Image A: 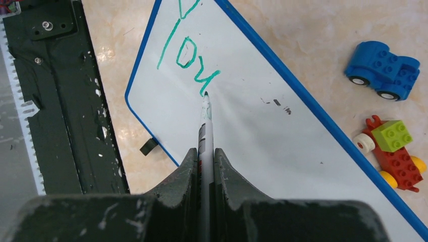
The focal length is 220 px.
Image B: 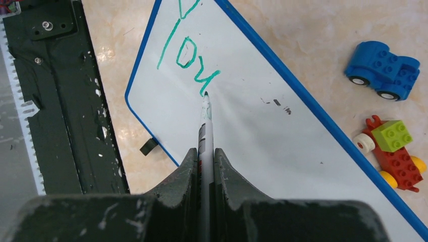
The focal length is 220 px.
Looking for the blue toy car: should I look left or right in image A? right
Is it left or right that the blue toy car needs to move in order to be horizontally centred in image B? left
